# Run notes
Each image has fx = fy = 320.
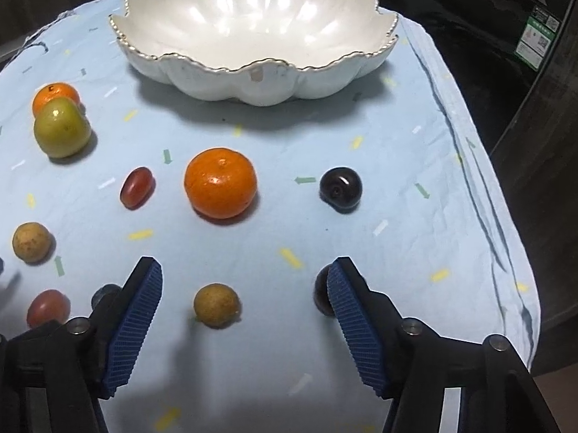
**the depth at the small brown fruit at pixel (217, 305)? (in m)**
About 0.151 meters

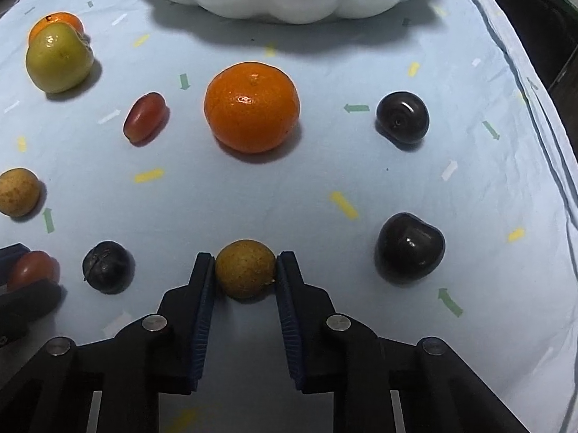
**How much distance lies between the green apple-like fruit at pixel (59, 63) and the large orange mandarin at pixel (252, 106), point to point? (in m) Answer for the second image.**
About 0.129 meters

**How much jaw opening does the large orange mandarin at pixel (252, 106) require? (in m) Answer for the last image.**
About 0.043 meters

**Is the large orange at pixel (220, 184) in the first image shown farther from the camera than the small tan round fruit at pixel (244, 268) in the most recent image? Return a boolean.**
True

